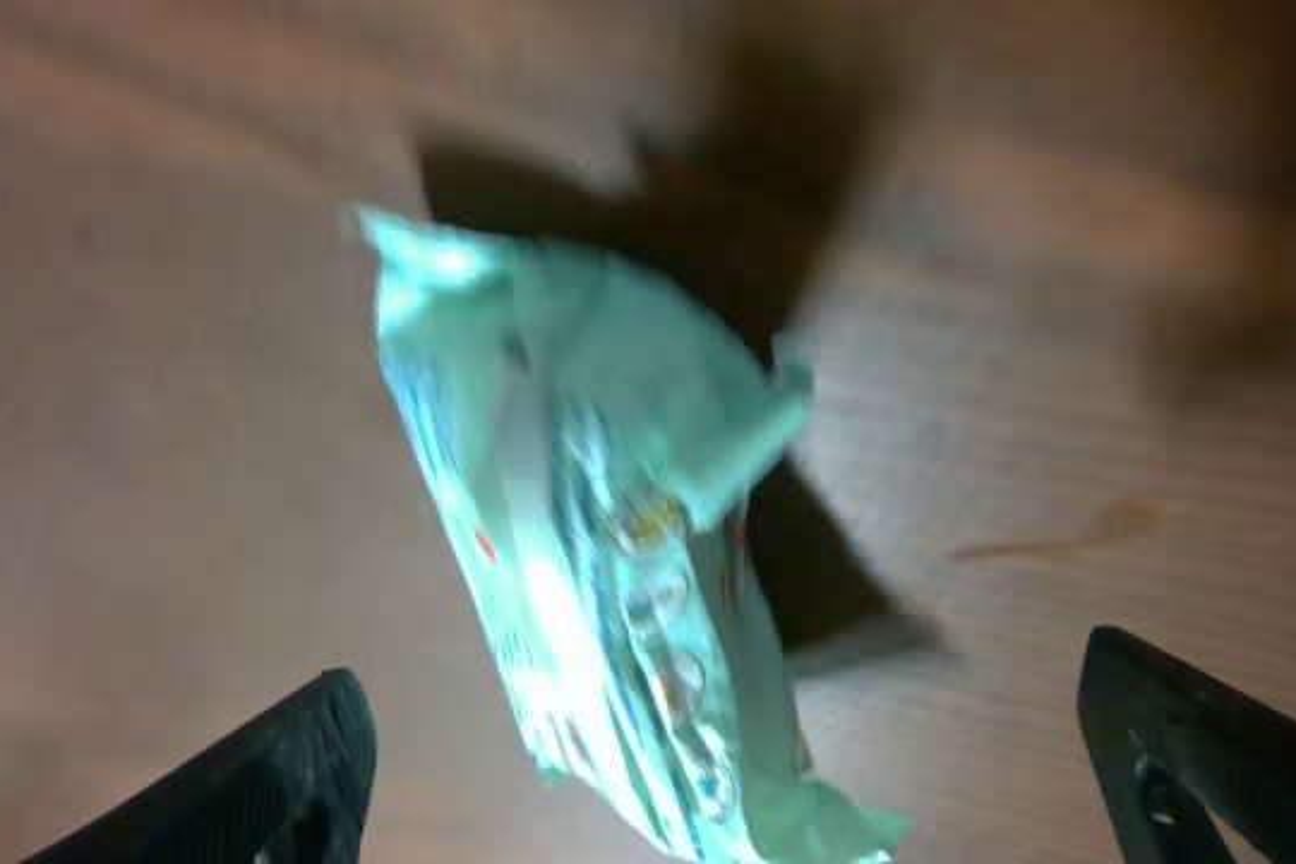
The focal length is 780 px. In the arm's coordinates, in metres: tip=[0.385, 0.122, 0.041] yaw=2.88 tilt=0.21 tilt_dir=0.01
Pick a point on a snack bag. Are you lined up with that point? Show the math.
Snack bag: pixel (601, 421)
Going straight down, the gripper lands at: (723, 617)
Gap right in the picture ≈ -0.016 m
Gap up in the picture ≈ 0.030 m
Picture right, in the arm's axes = (cos(yaw), sin(yaw)) = (cos(2.88), sin(2.88)) = (-0.966, 0.259)
Picture up, in the arm's axes = (-sin(yaw), cos(yaw)) = (-0.259, -0.966)
Move = gap right * picture right + gap up * picture up = -0.016 * (-0.966, 0.259) + 0.030 * (-0.259, -0.966) = (0.008, -0.033) m
Target = tip + move = (0.385, 0.122) + (0.008, -0.033) = (0.393, 0.089) m
Distance to move = sqrt(0.008^2 + (-0.033)^2) = 0.034 m
Lined up (within 0.02 m)? 0.034 >= 0.02, so no
